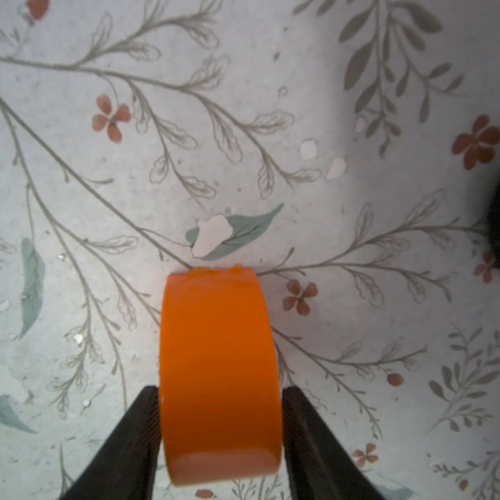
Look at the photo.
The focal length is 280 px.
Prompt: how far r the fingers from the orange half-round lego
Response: 2.8 cm

